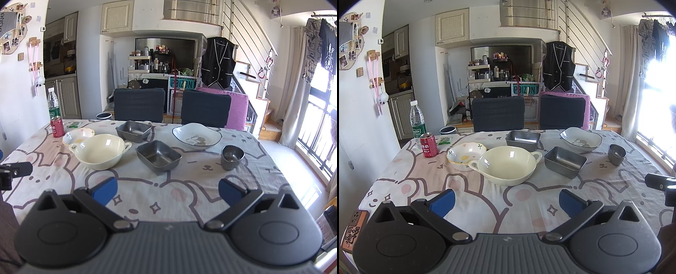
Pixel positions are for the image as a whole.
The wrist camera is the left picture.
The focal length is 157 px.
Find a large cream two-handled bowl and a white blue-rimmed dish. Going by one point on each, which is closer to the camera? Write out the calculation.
Large cream two-handled bowl: pixel (100, 151), depth ~ 55.1 cm
White blue-rimmed dish: pixel (197, 136), depth ~ 71.7 cm
Depths: 55.1 < 71.7
Closer: large cream two-handled bowl
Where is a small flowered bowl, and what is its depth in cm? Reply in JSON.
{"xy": [79, 135], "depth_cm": 62.3}
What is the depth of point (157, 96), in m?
1.125
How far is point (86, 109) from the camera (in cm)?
227.7
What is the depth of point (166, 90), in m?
2.158
